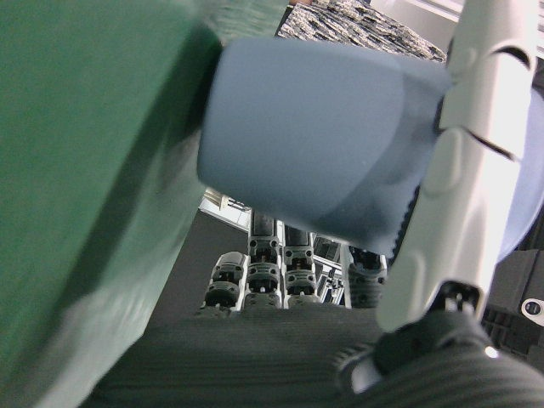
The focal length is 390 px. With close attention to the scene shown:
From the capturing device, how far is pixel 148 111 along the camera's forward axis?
0.110m

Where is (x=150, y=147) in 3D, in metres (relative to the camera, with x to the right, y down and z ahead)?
(-0.035, -0.017, 0.112)

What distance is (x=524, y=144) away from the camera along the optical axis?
0.147 metres

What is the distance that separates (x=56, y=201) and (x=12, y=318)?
0.117ft

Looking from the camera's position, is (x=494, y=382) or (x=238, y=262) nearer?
(x=494, y=382)

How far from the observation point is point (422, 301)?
8.7 cm

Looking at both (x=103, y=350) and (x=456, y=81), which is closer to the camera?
(x=456, y=81)

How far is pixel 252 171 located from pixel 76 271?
2.61 inches

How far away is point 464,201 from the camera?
0.283ft

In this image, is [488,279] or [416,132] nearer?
[488,279]

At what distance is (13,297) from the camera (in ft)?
0.330

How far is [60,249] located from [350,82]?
95mm

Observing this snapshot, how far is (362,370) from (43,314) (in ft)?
0.301

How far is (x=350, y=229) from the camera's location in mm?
136

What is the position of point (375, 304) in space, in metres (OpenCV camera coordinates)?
(0.047, 0.045, 0.182)

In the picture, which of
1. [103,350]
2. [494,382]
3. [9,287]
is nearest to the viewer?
[494,382]

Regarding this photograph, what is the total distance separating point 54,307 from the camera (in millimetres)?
113

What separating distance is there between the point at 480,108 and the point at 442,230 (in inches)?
1.15

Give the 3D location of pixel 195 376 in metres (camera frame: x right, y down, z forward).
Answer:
(-0.018, 0.039, 0.091)

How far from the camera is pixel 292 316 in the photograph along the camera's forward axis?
0.116 meters

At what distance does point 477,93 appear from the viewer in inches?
3.55

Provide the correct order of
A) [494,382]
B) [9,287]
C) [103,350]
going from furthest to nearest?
[103,350] → [9,287] → [494,382]

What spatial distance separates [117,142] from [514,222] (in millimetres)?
138
